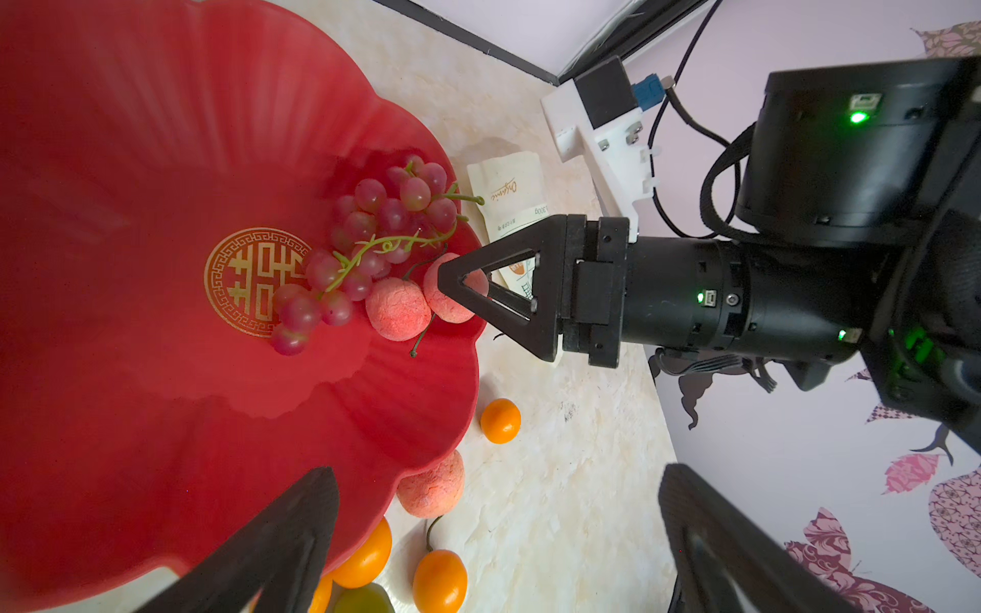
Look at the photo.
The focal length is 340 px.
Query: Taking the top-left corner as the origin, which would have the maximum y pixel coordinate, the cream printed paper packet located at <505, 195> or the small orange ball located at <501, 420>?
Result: the small orange ball
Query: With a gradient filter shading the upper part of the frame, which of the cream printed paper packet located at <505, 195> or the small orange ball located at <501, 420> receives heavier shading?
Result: the cream printed paper packet
